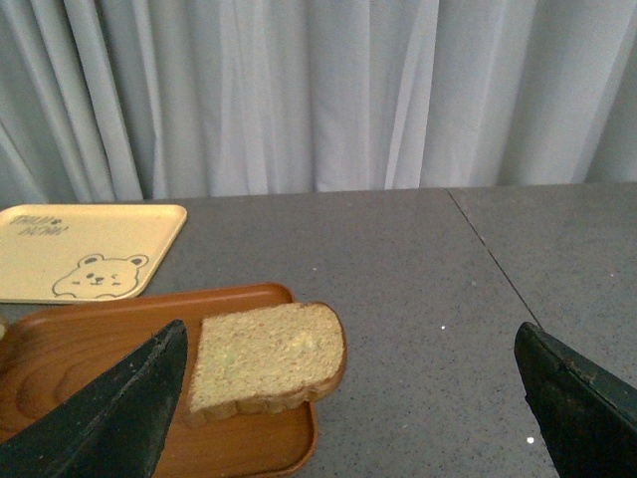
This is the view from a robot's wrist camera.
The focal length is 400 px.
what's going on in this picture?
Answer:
a slice of bread sits partly on a brown tray on a dark grey table, with a cream-coloured board with a bear drawing behind it, pale curtains at the back and two dark gripper fingers at the sides.
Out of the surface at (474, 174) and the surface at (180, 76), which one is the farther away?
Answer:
surface at (474, 174)
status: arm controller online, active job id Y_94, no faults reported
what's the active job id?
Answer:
the active job id is Y_94.
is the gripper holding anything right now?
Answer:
no, nothing between the fingers
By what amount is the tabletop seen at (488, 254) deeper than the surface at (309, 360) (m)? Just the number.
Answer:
0.188
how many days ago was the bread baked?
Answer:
i can't tell from the photo when the bread was baked.
